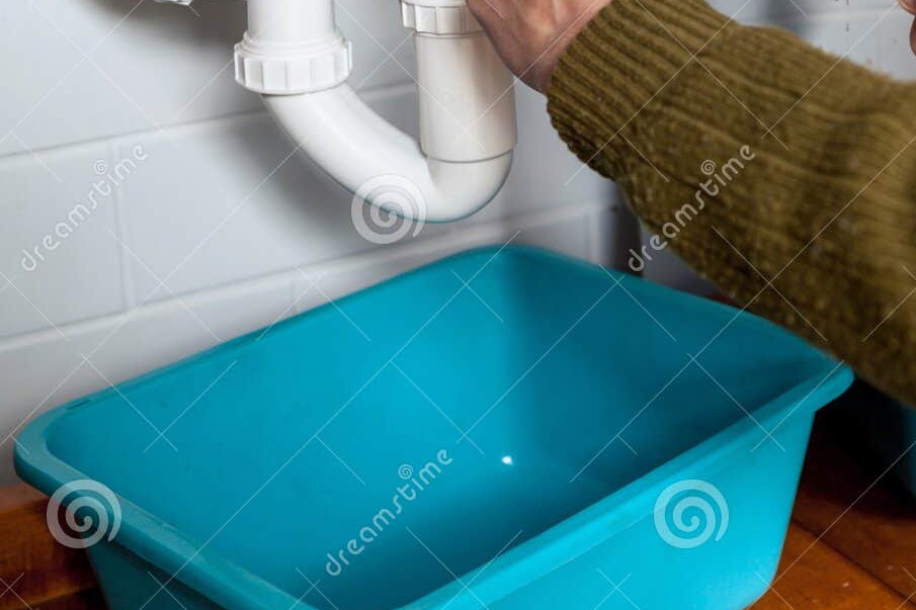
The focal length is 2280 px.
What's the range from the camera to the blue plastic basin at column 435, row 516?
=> The depth is 1103 millimeters.
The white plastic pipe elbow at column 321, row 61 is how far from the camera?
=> The camera is 1022 millimeters from the white plastic pipe elbow at column 321, row 61.
